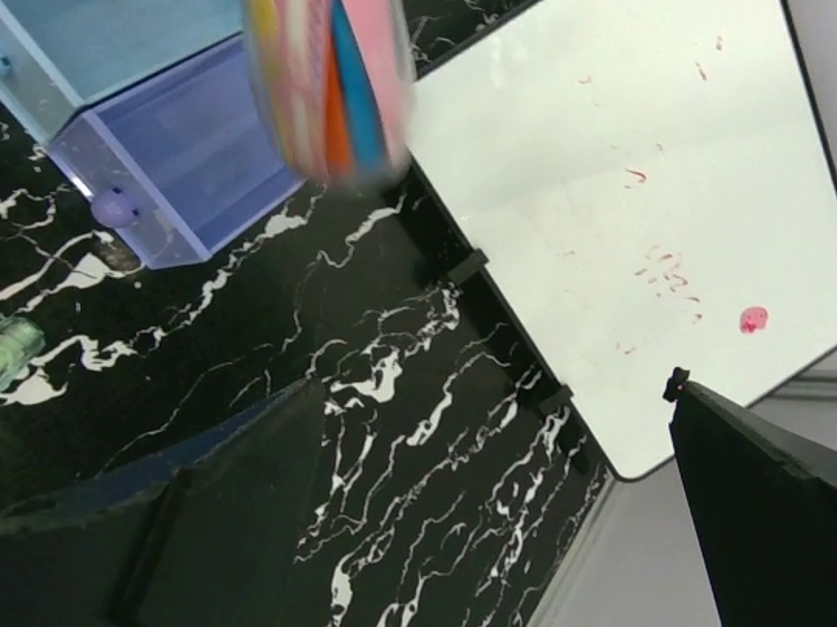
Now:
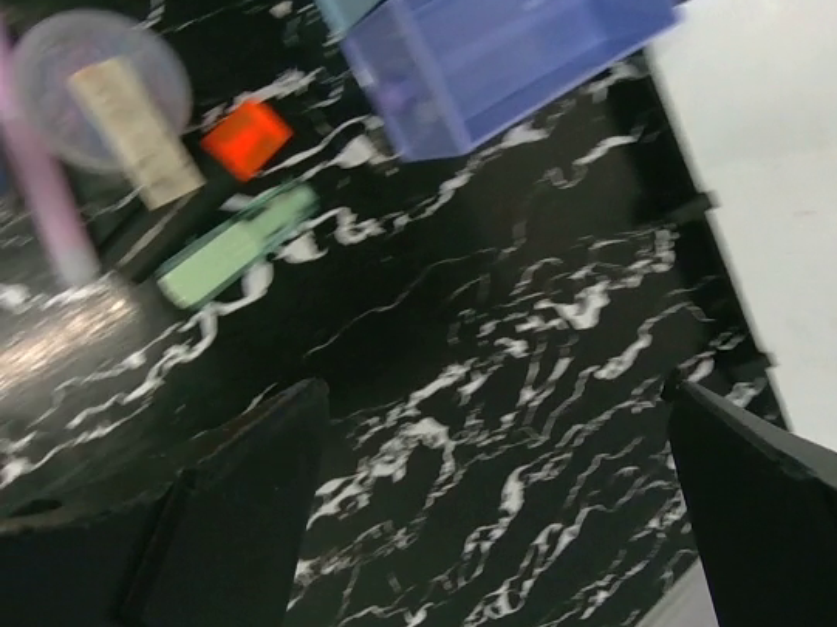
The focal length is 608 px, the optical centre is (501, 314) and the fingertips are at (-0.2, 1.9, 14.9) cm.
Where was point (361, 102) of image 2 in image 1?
[81, 220]
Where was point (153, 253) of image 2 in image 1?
out of view
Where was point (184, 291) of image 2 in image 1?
out of view
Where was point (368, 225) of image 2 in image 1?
[117, 347]
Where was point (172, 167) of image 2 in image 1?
out of view
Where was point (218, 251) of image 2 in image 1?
out of view
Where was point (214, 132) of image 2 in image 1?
out of view
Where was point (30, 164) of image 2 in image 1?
out of view
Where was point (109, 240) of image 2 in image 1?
out of view
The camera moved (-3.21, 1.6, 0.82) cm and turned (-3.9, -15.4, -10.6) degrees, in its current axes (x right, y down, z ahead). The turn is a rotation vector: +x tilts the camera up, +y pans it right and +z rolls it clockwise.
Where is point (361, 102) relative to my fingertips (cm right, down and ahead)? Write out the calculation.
Match in image 1: (81, 220)
Lens distortion: small
Without the rotation = (81, 220) rotated by (3.9, 15.4, 10.6) degrees = (308, 138)
Disparity in x = 308 - 361 = -53 px
Pixels from centre = 308 - 501 = -193 px
Depth = (focal length * move right - pixels from centre * move ahead) / disparity = (608 * (-3.21) - (-193) * 0.82) / (-53) = (-1951.68 - (-158.26)) / (-53) = -1793.42 / (-53) = 33.8 cm
Right of the camera = (x - centre x) * depth / focal length = (361 - 501) * 33.8 / 608 = -7.8 cm
Down from the camera = (y - centre y) * depth / focal length = (102 - 314) * 33.8 / 608 = -11.8 cm
From the fingertips = (right, down, depth) - fingertips = (-7.8, -11.8, 33.8) - (-0.2, 1.9, 14.9) = (-7.6, -13.7, 18.9) cm
Between the fingers? no
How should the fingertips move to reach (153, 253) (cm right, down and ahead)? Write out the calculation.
Match in image 1: out of view, so can't triangulate
Depth by eye ~ 28.6 cm
Right of the camera = (x - centre x) * depth / focal length = (153 - 501) * 28.6 / 608 = -16.4 cm
Down from the camera = (y - centre y) * depth / focal length = (253 - 314) * 28.6 / 608 = -2.9 cm
From the fingertips = (right, down, depth) - fingertips = (-16.4, -2.9, 28.6) - (-0.2, 1.9, 14.9) = (-16.2, -4.8, 13.7) cm
Between the fingers? no
